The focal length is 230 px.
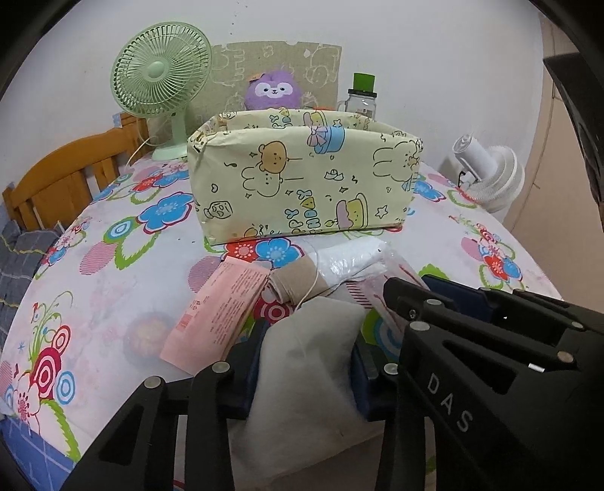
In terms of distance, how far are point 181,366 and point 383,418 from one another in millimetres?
112

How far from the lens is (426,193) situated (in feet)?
1.023

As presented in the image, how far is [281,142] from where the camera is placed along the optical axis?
14.2 centimetres

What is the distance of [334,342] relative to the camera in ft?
0.287

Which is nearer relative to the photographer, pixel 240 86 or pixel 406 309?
pixel 406 309

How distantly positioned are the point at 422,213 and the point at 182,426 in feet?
1.025

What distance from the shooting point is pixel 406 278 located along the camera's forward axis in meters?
0.135

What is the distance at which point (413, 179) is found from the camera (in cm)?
18.9

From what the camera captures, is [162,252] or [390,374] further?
[162,252]

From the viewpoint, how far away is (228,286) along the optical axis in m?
0.152

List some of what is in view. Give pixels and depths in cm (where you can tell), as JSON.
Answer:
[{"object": "grey soft pouch", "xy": [305, 377], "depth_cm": 7.8}, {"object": "wooden chair", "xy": [71, 169]}, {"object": "beige roll", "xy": [294, 281], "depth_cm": 15.4}, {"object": "green lid", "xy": [364, 82], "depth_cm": 40.6}, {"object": "pink packet", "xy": [219, 314], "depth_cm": 13.6}, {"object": "purple plush", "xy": [274, 88], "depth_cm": 43.2}]

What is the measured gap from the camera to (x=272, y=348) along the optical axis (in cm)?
8.7

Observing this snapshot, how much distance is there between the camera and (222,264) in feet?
0.556

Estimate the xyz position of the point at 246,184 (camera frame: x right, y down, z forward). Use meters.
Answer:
(-0.042, -0.058, 0.160)

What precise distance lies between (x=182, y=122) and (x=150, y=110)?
0.379ft

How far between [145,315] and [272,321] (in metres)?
0.097

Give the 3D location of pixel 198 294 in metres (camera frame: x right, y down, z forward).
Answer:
(-0.071, 0.021, 0.145)

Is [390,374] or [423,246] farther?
[423,246]
